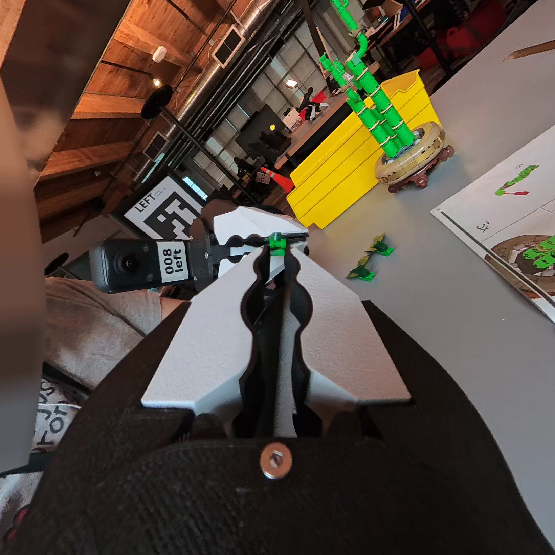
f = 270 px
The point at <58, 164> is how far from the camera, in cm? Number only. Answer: 427.0
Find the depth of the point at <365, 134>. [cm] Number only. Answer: 44.9
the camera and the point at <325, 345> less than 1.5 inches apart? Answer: no
